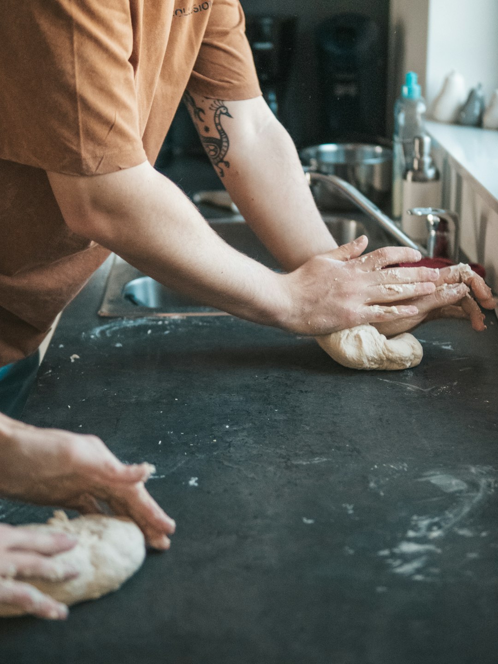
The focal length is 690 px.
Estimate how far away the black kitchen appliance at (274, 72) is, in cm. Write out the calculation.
Endpoints: (277, 16), (277, 116)
Actual size ≈ 32.5 cm
Size in the image = 116 - 16 = 100 px
Distance from the camera = focal length · actual size / size in the image = 690 · 32.5 / 100 = 224.2 cm
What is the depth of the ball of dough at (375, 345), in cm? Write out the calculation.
Endpoints: (317, 343), (422, 347)
Actual size ≈ 17.2 cm
Size in the image = √((422 - 317)² + (347 - 343)²) = 105 px
Distance from the camera = focal length · actual size / size in the image = 690 · 17.2 / 105 = 113.0 cm
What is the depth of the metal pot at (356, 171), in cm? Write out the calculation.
Endpoints: (302, 164), (392, 164)
Actual size ≈ 27.3 cm
Size in the image = 392 - 302 = 90 px
Distance from the camera = focal length · actual size / size in the image = 690 · 27.3 / 90 = 209.3 cm
